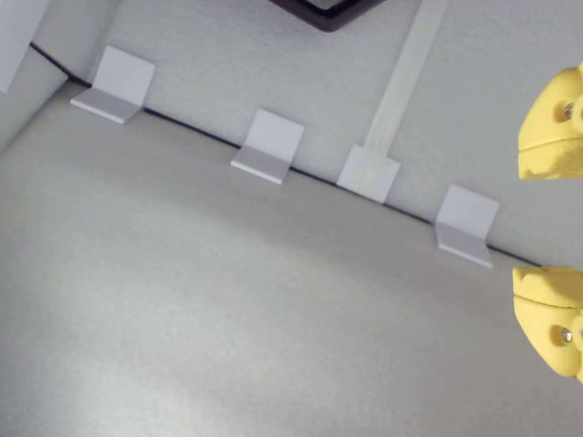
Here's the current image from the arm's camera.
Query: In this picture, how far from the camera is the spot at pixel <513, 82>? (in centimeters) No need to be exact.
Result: approx. 66 centimeters
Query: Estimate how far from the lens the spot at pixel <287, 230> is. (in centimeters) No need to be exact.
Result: approx. 59 centimeters
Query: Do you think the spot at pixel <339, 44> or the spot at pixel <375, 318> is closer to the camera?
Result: the spot at pixel <375, 318>
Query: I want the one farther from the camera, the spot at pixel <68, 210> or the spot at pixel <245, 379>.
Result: the spot at pixel <68, 210>
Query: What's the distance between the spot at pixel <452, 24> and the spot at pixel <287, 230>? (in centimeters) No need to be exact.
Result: approx. 39 centimeters
